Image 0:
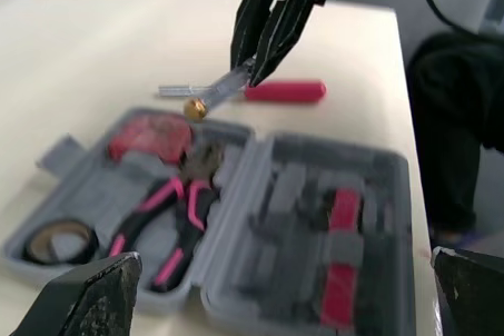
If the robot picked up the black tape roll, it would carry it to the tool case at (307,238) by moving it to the right in the frame.
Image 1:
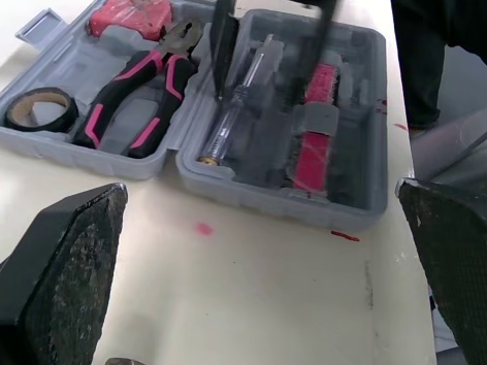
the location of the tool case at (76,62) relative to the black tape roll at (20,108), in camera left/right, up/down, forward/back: 0.02 m to the right, 0.04 m up and 0.05 m forward
